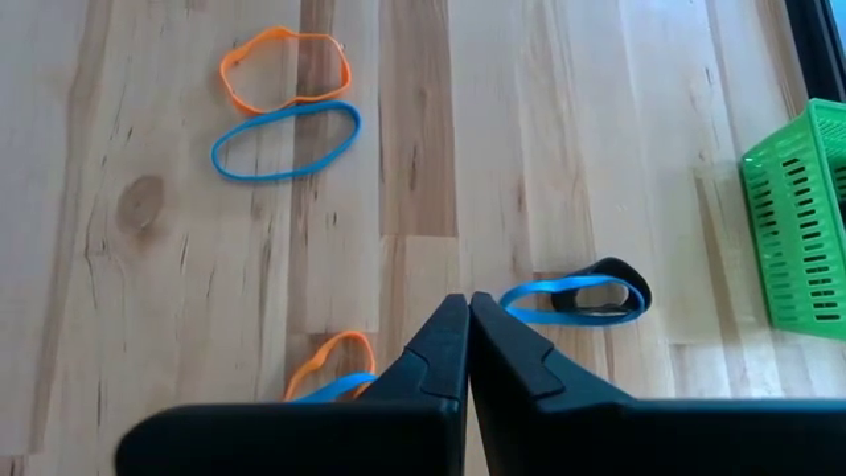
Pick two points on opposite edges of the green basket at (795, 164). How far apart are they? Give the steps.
Physical span: about 13.4 cm
Edges: (793, 120), (793, 331)
Span in the image = 331 - 120 = 211 px
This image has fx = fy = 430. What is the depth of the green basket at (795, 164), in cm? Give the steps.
Distance from the camera = focal length * physical span / span in the image = 430 * 13.4 / 211 = 27.3 cm
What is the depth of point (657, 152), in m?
0.29
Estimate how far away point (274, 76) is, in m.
0.22
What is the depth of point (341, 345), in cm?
20.4
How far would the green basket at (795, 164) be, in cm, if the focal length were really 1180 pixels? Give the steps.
Distance from the camera = focal length * physical span / span in the image = 1180 * 13.4 / 211 = 74.9 cm
